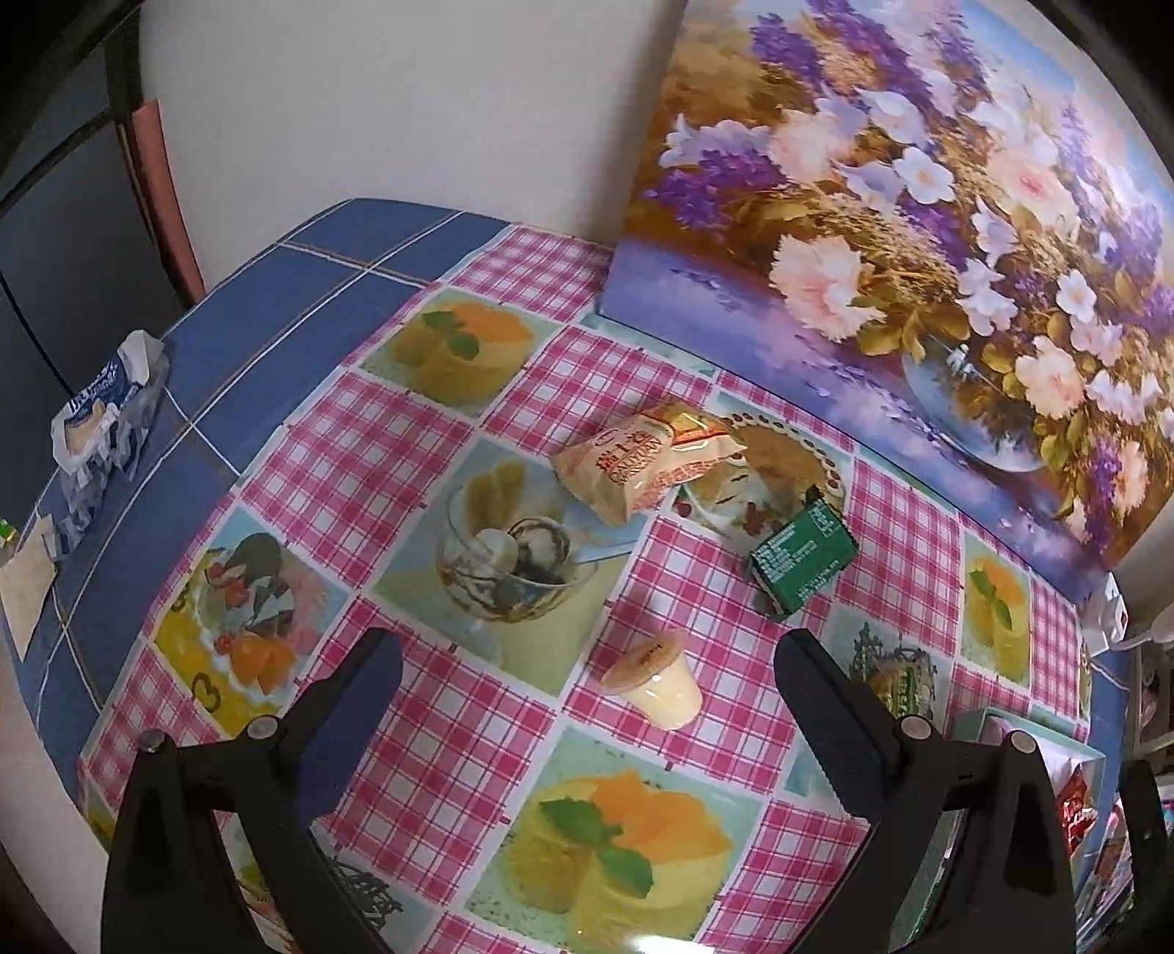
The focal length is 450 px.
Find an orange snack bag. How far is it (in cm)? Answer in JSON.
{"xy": [625, 468], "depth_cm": 23.0}
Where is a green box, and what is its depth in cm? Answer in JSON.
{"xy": [813, 548], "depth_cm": 23.1}
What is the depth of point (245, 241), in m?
0.613
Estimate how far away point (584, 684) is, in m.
0.211
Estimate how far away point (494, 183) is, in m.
0.395
